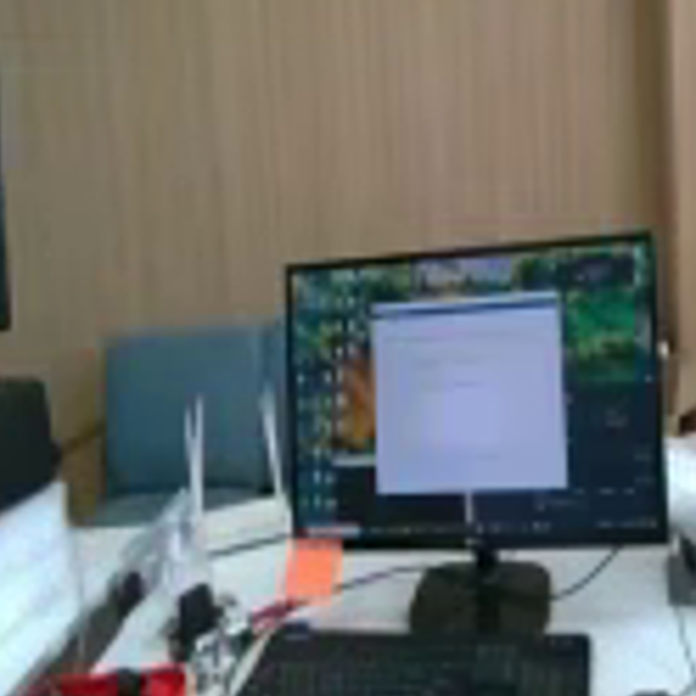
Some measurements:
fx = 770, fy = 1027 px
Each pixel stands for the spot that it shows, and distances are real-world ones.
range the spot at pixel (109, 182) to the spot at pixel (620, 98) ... 1.9 m
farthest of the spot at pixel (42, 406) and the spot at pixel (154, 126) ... the spot at pixel (154, 126)
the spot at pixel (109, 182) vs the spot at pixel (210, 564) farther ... the spot at pixel (109, 182)
